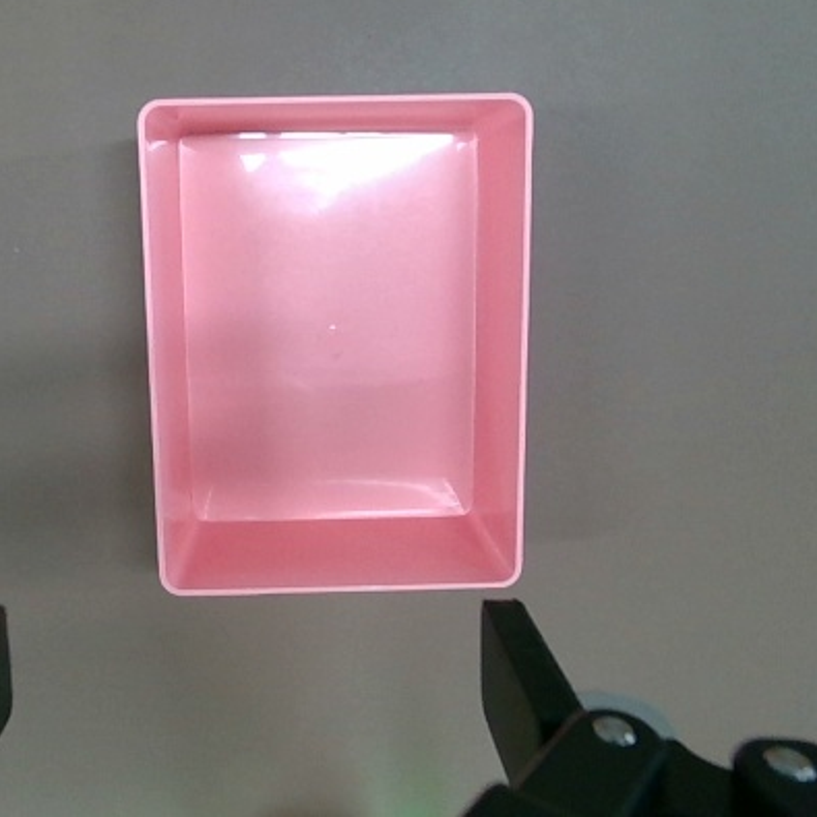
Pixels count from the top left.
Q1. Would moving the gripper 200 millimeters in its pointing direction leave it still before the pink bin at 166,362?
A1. Yes.

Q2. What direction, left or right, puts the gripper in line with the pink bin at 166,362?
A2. Left.

